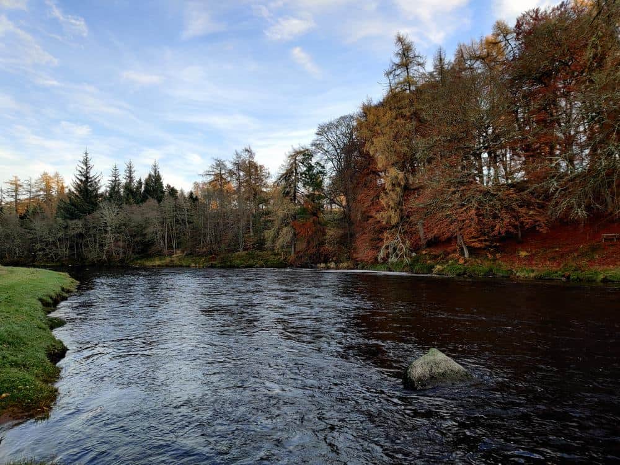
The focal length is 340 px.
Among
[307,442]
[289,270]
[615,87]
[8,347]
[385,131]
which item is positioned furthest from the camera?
[289,270]

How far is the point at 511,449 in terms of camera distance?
203 inches

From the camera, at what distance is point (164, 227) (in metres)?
69.9

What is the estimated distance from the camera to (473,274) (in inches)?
1117

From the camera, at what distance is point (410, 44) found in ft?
120

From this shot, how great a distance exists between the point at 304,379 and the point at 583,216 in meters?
18.7

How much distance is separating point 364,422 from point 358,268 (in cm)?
3618

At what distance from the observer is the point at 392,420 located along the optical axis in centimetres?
616

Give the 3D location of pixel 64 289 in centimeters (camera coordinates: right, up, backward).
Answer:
(-1742, -407, -2423)

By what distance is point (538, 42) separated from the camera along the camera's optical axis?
28516 millimetres

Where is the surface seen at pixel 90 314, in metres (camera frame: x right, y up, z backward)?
(-10.36, -3.88, -16.12)

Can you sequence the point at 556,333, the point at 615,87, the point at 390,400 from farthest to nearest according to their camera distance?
the point at 615,87
the point at 556,333
the point at 390,400

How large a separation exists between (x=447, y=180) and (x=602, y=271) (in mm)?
12359

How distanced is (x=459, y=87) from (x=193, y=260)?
4803 centimetres

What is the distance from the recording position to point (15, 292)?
54.8 feet

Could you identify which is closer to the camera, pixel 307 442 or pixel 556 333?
pixel 307 442

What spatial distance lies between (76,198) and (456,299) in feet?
263

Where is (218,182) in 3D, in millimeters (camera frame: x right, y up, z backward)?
(-20225, 11038, -75438)

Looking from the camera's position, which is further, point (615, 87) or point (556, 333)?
point (615, 87)

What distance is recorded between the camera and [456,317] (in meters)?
13.8

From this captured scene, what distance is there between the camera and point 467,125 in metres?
30.1

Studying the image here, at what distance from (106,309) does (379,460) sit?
662 inches

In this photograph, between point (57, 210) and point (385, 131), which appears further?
point (57, 210)
